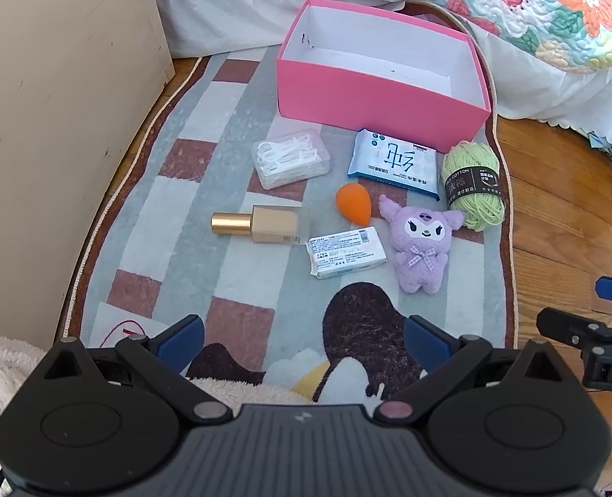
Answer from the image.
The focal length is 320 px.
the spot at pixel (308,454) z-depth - 4.8 cm
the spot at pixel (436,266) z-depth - 33.5 cm
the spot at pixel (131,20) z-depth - 28.5 cm
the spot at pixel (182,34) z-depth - 45.7 cm
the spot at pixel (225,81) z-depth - 46.6 cm
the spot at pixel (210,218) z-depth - 37.4 cm
